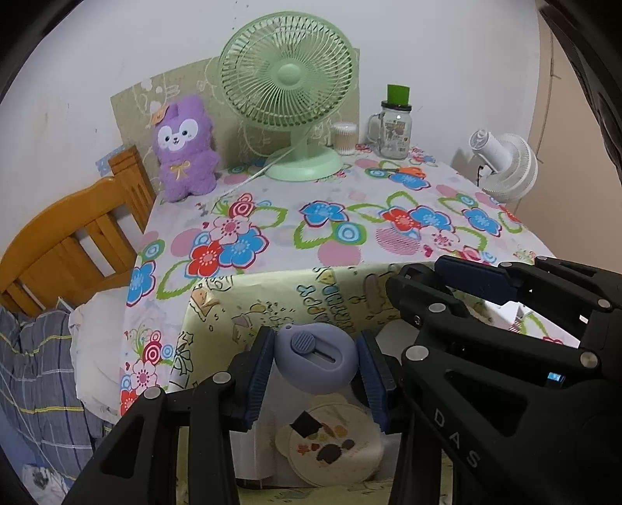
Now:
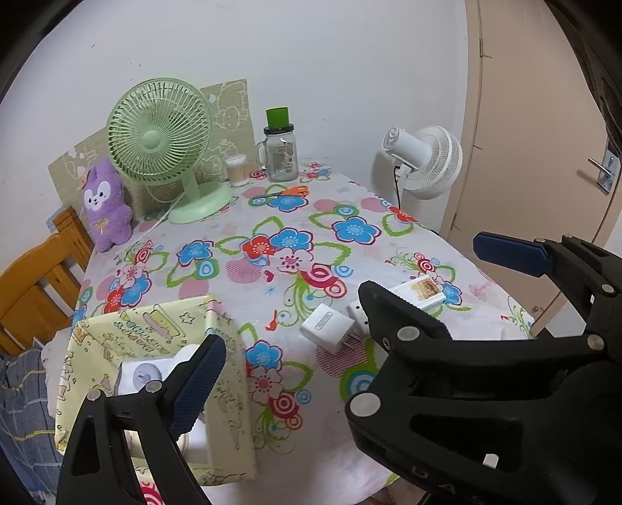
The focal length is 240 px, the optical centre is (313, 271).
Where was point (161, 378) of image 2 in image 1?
hidden
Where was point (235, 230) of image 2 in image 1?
[364, 197]
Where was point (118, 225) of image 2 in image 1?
[202, 172]
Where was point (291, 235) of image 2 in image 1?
[430, 214]
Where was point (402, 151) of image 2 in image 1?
[488, 153]
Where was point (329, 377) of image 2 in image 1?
hidden
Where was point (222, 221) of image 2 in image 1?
[342, 186]
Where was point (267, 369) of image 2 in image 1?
hidden
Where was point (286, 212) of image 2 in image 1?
[413, 190]
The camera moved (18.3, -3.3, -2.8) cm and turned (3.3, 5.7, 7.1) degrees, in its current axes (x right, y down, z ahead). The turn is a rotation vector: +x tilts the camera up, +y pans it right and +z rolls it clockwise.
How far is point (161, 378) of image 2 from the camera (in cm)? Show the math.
In image 1: hidden, so can't triangulate
Depth ~ 22.2 cm
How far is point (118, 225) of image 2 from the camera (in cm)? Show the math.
In image 1: (202, 172)
Lens distortion: too large to triangulate
Depth ~ 42.3 cm
